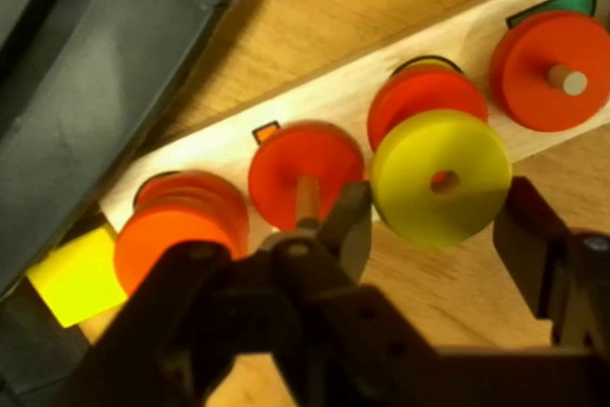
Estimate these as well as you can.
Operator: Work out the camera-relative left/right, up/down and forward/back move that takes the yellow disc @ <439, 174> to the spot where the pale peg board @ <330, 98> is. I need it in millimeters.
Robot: left 28, then up 22, then forward 33
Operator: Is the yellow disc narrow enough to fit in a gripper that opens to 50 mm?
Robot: Yes.
